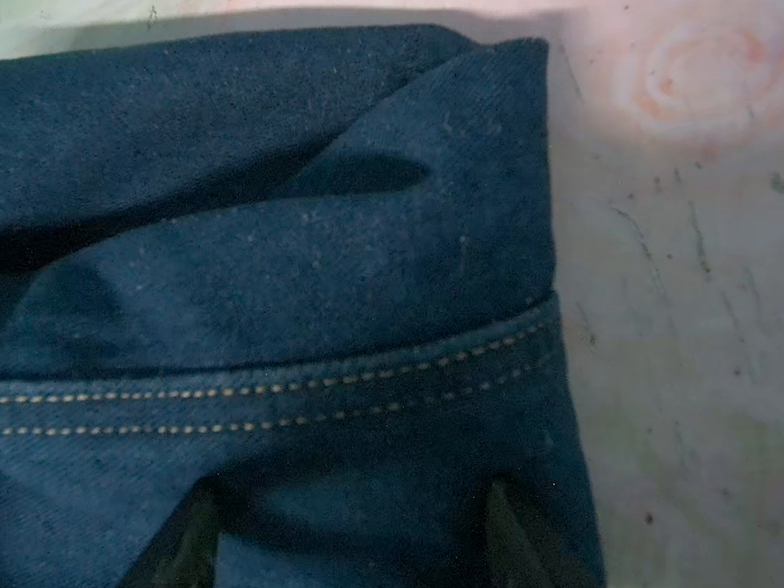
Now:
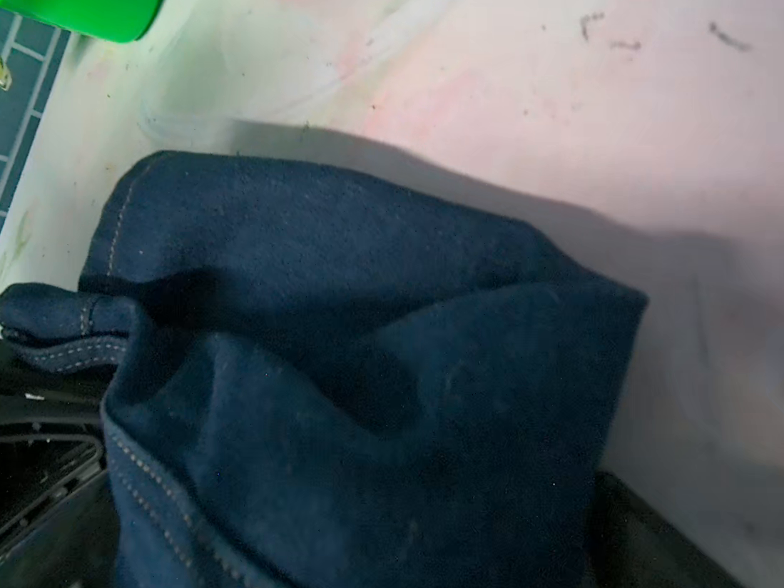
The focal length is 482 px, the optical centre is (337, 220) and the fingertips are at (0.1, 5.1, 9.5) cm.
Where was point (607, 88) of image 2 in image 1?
out of view
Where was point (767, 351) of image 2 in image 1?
[617, 77]
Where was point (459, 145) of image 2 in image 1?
out of view
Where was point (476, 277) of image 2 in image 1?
[388, 87]
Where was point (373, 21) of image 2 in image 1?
out of view
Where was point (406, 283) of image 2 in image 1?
[315, 118]
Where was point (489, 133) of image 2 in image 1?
out of view
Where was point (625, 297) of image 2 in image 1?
[538, 42]
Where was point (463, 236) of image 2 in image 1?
[373, 48]
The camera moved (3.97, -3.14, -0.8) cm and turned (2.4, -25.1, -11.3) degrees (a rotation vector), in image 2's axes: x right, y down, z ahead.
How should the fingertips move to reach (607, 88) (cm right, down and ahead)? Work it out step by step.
Same point in image 1: out of view, so can't triangulate
Estimated depth ~ 11.5 cm
Right of the camera ~ 6.5 cm
Down from the camera ~ -3.0 cm
From the fingertips = (right, down, depth) - fingertips = (6.5, -3.0, 11.5) - (0.1, 5.1, 9.5) = (6.4, -8.1, 2.0) cm
Between the fingers? no
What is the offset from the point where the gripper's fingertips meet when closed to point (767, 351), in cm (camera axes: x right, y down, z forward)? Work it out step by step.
Same point in image 1: (617, 77)
Lens distortion: small
Without the rotation = (617, 77) rotated by (-2.4, 25.1, 11.3) degrees = (1064, 144)
Shift in x = 1064 - 767 = 297 px
Pixels from centre = 1064 - 337 = 727 px
Depth = (focal length * move right - pixels from centre * move ahead) / shift = (482 * 3.97 - 727 * (-0.8)) / 297 = (1913.54 - (-581.6)) / 297 = 2495.14 / 297 = 8.4 cm
Right of the camera ~ 7.5 cm
Down from the camera ~ 2.1 cm
From the fingertips = (right, down, depth) - fingertips = (7.5, 2.1, 8.4) - (0.1, 5.1, 9.5) = (7.4, -3.0, -1.1) cm
Between the fingers? no
